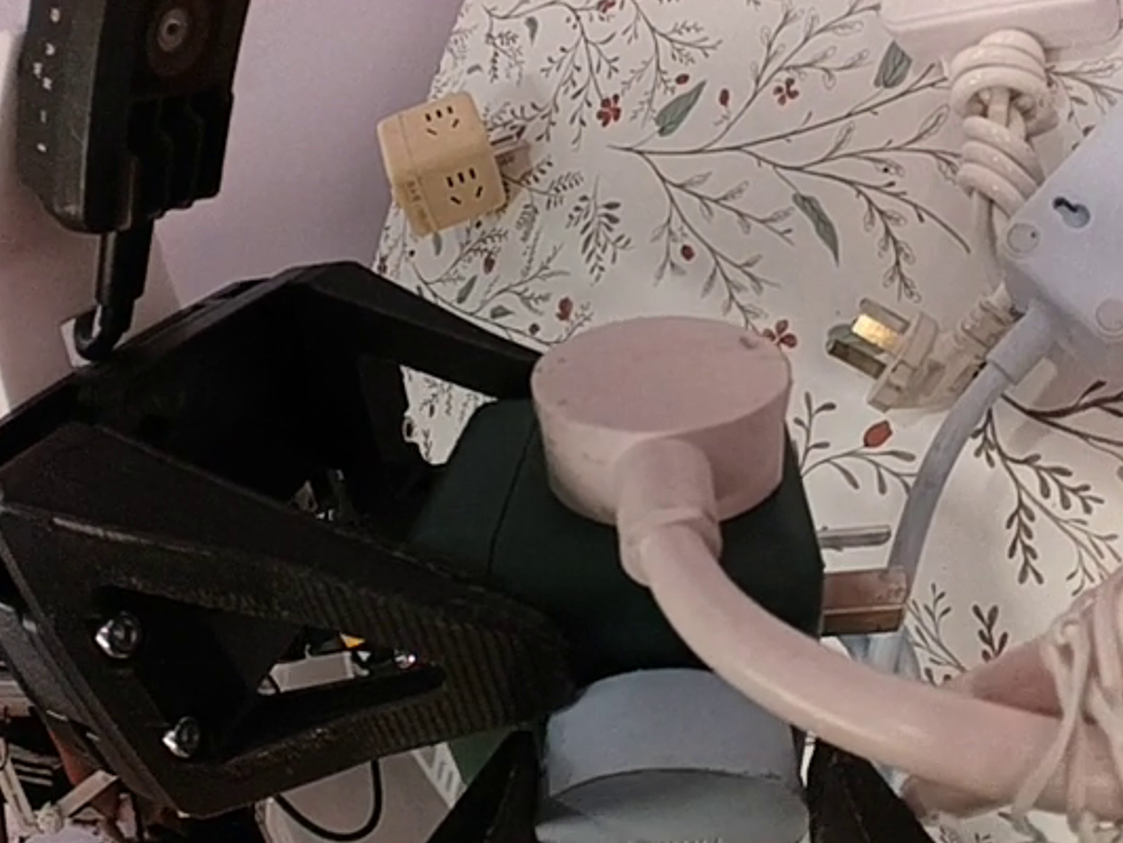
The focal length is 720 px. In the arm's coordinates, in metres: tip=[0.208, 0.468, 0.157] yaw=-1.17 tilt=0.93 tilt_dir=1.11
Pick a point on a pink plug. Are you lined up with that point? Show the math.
Pink plug: at (662, 395)
Spot straight below the gripper: (673, 762)
Gap right in the picture ≈ 0.008 m
Gap up in the picture ≈ 0.051 m
Picture right, in the arm's axes = (cos(yaw), sin(yaw)) = (cos(-1.17), sin(-1.17)) = (0.390, -0.921)
Picture up, in the arm's axes = (-sin(yaw), cos(yaw)) = (0.921, 0.390)
Move = gap right · picture right + gap up · picture up = 0.008 · (0.390, -0.921) + 0.051 · (0.921, 0.390) = (0.050, 0.013) m
Goal = tip + move = (0.208, 0.468) + (0.050, 0.013) = (0.258, 0.481) m
Distance to move = √(0.050² + 0.013²) = 0.052 m
Lined up (within 0.02 m)? 0.052 ≥ 0.02, so no
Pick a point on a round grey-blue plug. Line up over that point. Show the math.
Round grey-blue plug: at (675, 751)
Spot straight below the gripper: (673, 762)
Gap right in the picture ≈ 0.014 m
Gap up in the picture ≈ 0.007 m
Picture right, in the arm's axes = (cos(yaw), sin(yaw)) = (cos(-1.17), sin(-1.17)) = (0.390, -0.921)
Picture up, in the arm's axes = (-sin(yaw), cos(yaw)) = (0.921, 0.390)
Move = gap right · picture right + gap up · picture up = 0.014 · (0.390, -0.921) + 0.007 · (0.921, 0.390) = (0.012, -0.010) m
Goal = tip + move = (0.208, 0.468) + (0.012, -0.010) = (0.220, 0.458) m
Distance to move = √(0.012² + (-0.010)²) = 0.016 m
Lined up before moving (within 0.02 m)? 0.016 < 0.02, so yes
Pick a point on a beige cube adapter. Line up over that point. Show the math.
Beige cube adapter: at (443, 163)
Spot straight below the gripper: (673, 762)
Gap right in the picture ≈ -0.229 m
Gap up in the picture ≈ 0.228 m
Picture right, in the arm's axes = (cos(yaw), sin(yaw)) = (cos(-1.17), sin(-1.17)) = (0.390, -0.921)
Picture up, in the arm's axes = (-sin(yaw), cos(yaw)) = (0.921, 0.390)
Move = gap right · picture right + gap up · picture up = -0.229 · (0.390, -0.921) + 0.228 · (0.921, 0.390) = (0.121, 0.300) m
Goal = tip + move = (0.208, 0.468) + (0.121, 0.300) = (0.329, 0.768) m
Distance to move = √(0.121² + 0.300²) = 0.323 m
Lined up before moving (within 0.02 m)? 0.323 ≥ 0.02, so no
